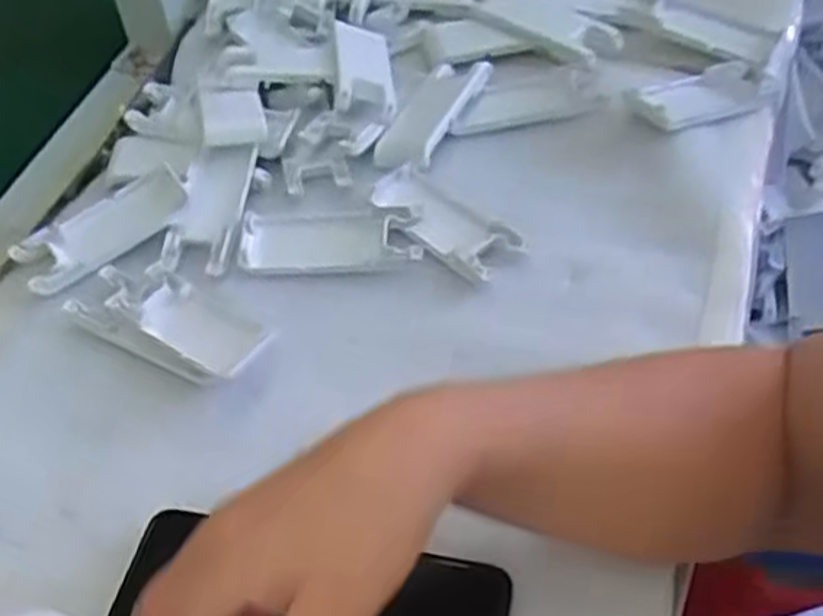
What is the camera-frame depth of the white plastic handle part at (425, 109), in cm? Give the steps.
Opposite edges: (376, 165), (490, 64)
Real size across the line of sight ≈ 9.8 cm
Apparent size = √((490 - 376)² + (165 - 64)²) = 152 px
Focal length ≈ 920 px
Depth = focal length · real size / apparent size = 920 · 9.8 / 152 = 59.3 cm
